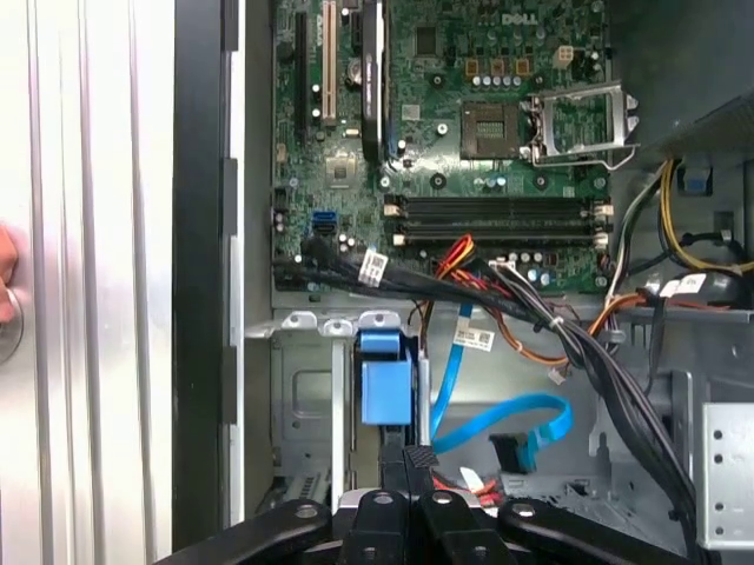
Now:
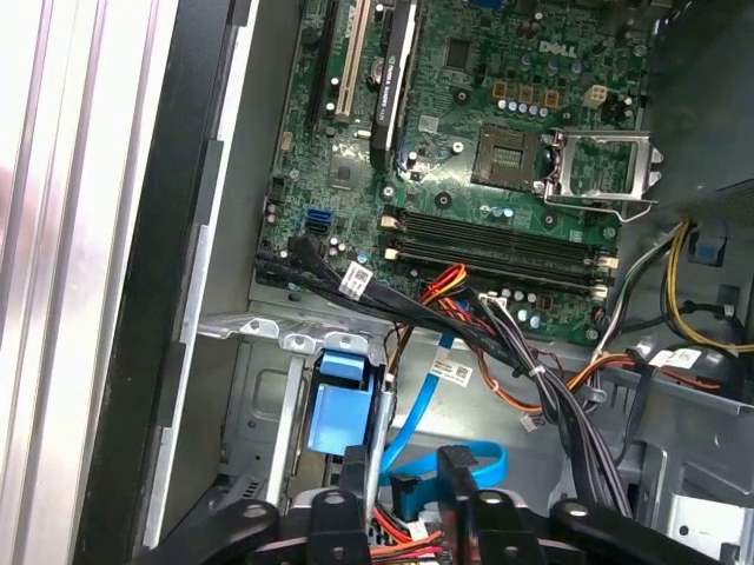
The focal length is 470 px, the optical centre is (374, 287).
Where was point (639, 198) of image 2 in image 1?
[622, 144]
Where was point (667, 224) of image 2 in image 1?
[653, 164]
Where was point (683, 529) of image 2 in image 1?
[717, 433]
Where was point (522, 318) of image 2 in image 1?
[532, 278]
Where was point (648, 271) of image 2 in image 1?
[643, 212]
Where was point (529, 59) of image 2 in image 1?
[494, 33]
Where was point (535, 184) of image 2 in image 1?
[521, 150]
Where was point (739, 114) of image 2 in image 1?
[700, 48]
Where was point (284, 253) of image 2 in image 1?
[298, 258]
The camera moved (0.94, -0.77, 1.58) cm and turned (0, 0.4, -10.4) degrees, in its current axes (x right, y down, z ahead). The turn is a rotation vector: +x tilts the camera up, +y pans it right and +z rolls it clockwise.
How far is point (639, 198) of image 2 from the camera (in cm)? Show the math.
Match in image 1: (622, 144)
Lens distortion: small
Without the rotation = (622, 144) rotated by (0, -0.4, 10.4) degrees = (639, 191)
Disparity in y = 191 - 198 = -7 px, too small to triangulate
Estimated depth ≈ 30.1 cm
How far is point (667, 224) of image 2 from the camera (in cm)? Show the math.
Match in image 1: (653, 164)
Lens distortion: small
Without the rotation = (653, 164) rotated by (0, -0.4, 10.4) degrees = (666, 216)
Disparity in y = 216 - 224 = -8 px, too small to triangulate
Estimated depth ≈ 32.6 cm
